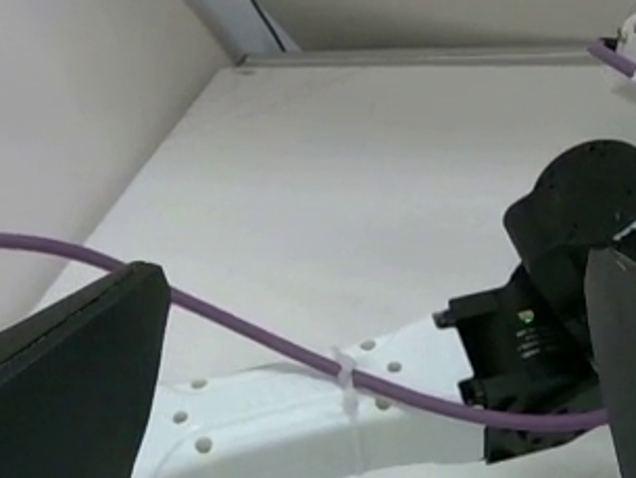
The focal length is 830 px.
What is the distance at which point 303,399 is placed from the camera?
15.54 inches

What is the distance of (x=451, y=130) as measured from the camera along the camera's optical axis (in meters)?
0.809

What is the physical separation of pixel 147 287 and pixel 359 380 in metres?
0.258

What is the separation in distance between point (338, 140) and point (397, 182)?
113 millimetres

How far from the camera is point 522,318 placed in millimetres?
390

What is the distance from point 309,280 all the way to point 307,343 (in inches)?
2.78

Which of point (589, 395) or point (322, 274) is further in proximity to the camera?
point (322, 274)

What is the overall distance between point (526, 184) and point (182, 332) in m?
0.353

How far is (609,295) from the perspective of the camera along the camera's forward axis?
132 millimetres

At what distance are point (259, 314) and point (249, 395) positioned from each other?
1.229 feet

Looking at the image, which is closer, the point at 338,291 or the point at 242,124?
the point at 338,291

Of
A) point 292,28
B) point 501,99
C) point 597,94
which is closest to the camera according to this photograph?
point 597,94

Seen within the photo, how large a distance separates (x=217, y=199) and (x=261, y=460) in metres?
0.557

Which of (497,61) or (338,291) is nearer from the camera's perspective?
(338,291)

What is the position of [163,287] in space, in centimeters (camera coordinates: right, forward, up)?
(-2.7, 15.3, -0.8)

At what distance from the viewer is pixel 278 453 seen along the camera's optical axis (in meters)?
0.389

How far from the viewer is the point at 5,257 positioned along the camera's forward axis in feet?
3.105

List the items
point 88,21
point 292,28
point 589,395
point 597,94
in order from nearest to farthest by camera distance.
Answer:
point 589,395 → point 597,94 → point 88,21 → point 292,28

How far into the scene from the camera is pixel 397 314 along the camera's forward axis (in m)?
0.696

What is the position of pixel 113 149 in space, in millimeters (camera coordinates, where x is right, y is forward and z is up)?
(-247, 1028, 111)

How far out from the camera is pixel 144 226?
95.5 centimetres

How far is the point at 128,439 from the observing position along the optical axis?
13.5cm

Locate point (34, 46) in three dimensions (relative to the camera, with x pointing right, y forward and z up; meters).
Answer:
(-0.318, 0.946, 0.217)
